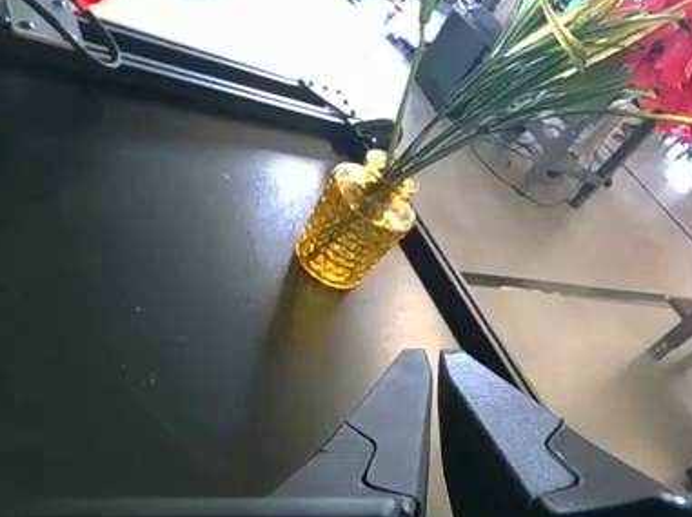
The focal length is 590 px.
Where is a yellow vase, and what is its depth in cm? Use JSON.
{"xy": [362, 220], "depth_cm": 43.2}
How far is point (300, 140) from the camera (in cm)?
60.8
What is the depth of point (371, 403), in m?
0.081
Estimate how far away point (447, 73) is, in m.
3.416
